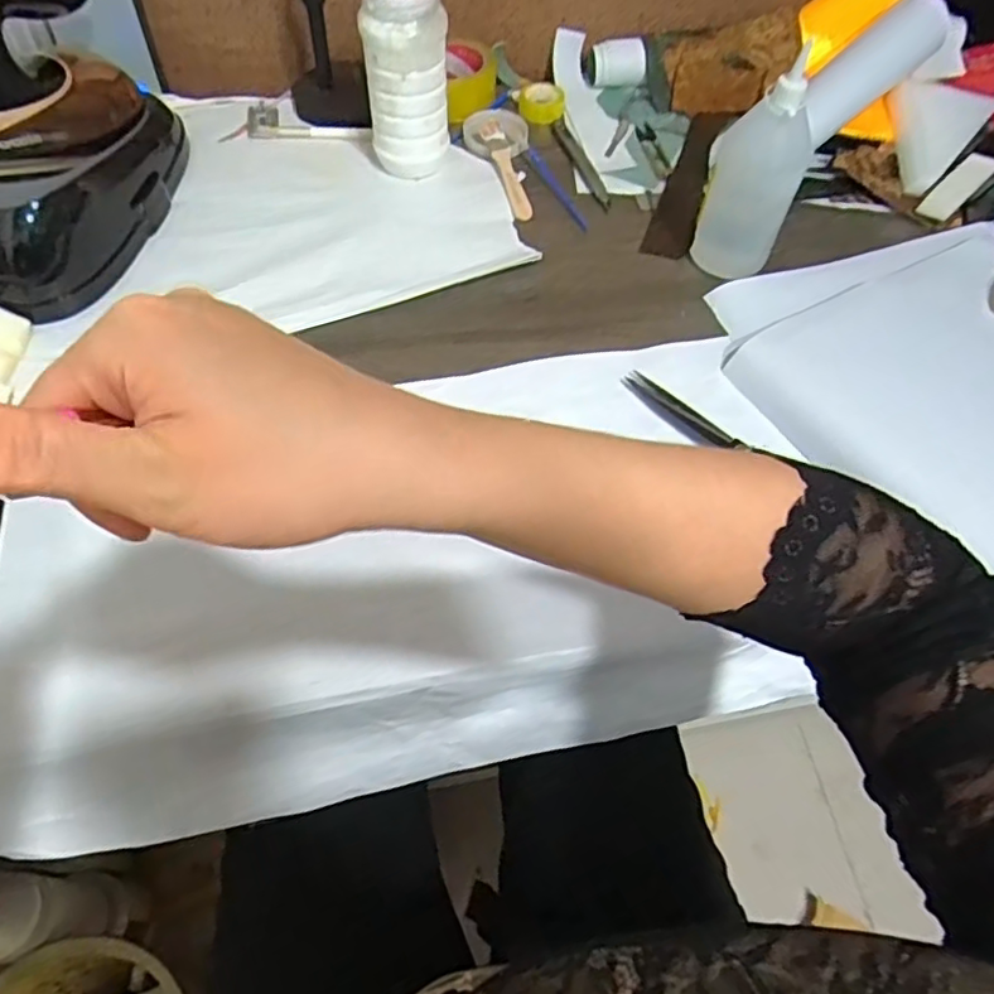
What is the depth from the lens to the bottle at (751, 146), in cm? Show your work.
Edge pixels: (811, 42), (708, 275)
Actual span across the view ≈ 22.6 cm
Span in pixels = √((811 − 708)² + (275 − 42)²) = 255 px
Focal length ≈ 720 px
Distance = focal length × actual span / span in pixels = 720 × 22.6 / 255 = 63.8 cm
